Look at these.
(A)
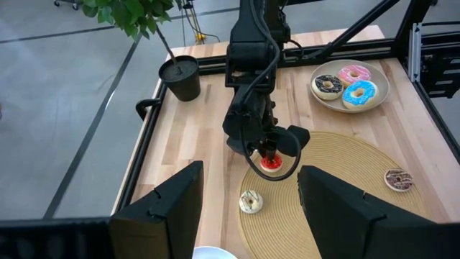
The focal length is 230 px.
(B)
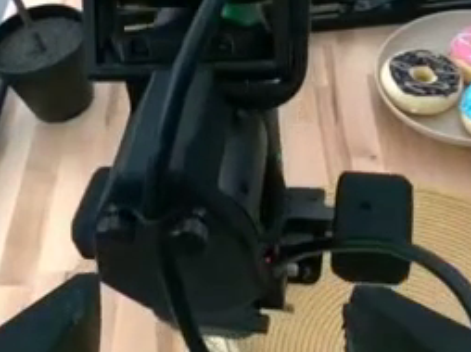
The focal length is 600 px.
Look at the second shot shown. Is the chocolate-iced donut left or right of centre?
right
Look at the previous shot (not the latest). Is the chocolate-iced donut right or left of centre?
right
